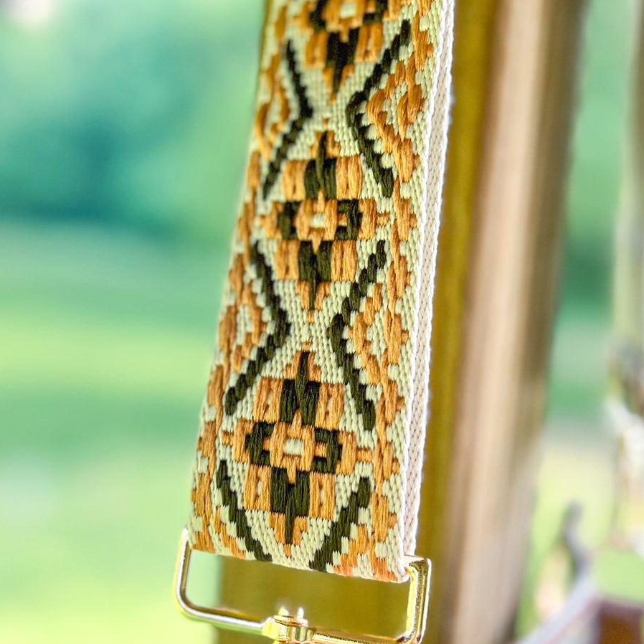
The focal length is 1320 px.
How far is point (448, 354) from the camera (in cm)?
43.9
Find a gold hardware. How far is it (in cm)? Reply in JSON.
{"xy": [303, 627], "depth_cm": 32.9}
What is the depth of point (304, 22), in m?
0.374
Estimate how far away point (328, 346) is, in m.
0.351
